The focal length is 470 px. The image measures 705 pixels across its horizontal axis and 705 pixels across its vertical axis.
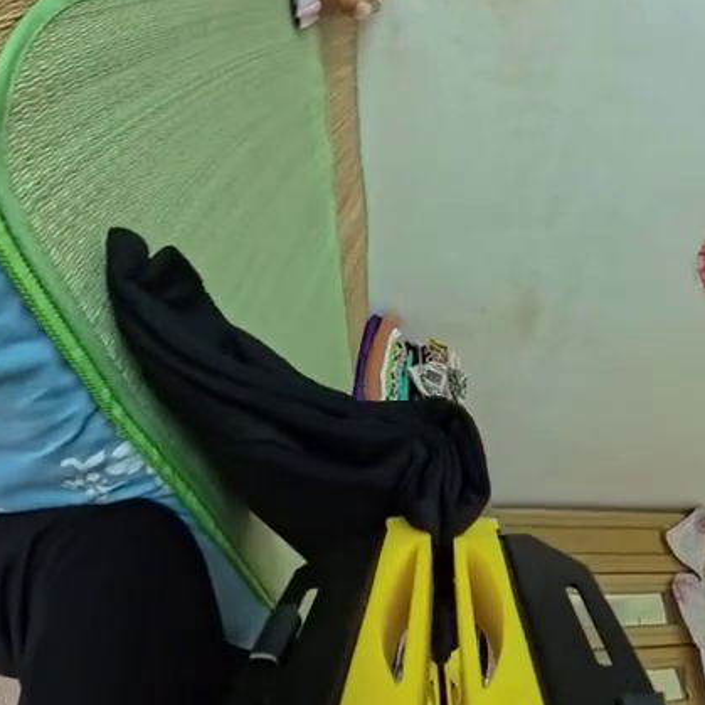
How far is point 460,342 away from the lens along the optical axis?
7.346 ft

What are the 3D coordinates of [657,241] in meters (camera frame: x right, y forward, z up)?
(1.150, 1.674, 0.532)

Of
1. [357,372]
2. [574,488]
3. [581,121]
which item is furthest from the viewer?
[574,488]

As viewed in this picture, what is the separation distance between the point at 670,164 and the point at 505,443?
1.717 metres

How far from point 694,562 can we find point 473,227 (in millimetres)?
2439

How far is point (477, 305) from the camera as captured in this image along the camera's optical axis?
208.7 centimetres

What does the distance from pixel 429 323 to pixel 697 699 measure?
263.6cm

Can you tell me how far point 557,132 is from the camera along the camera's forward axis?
153.1 centimetres

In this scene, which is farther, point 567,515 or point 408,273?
point 567,515

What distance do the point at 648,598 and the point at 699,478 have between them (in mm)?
842

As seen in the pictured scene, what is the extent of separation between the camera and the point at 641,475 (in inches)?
97.89

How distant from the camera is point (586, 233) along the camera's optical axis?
1.746m

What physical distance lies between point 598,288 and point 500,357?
22.61 inches

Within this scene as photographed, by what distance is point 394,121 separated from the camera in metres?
1.633

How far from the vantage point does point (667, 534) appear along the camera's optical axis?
2.446m

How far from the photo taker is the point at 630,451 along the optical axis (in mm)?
2385

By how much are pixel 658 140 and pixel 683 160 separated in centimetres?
12.5

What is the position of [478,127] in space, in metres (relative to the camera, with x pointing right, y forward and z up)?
(0.386, 1.587, 0.806)

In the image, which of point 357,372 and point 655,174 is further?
point 357,372

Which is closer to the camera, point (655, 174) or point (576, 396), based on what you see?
point (655, 174)

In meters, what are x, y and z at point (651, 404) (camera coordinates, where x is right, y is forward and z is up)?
(1.533, 2.154, -0.174)

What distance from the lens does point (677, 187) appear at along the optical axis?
4.988 feet

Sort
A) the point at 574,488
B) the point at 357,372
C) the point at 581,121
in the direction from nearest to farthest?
the point at 581,121, the point at 357,372, the point at 574,488
